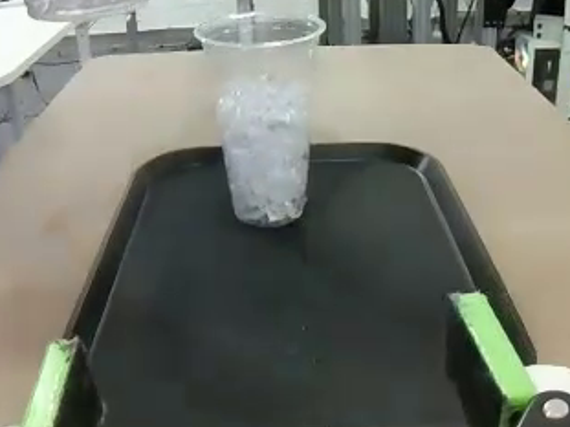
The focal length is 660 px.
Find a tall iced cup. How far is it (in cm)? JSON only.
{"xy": [263, 52], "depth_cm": 42.4}
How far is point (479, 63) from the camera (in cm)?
84.3
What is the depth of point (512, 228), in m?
0.475
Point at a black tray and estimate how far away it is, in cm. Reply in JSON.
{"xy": [230, 332], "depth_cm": 38.8}
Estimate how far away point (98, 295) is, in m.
0.414
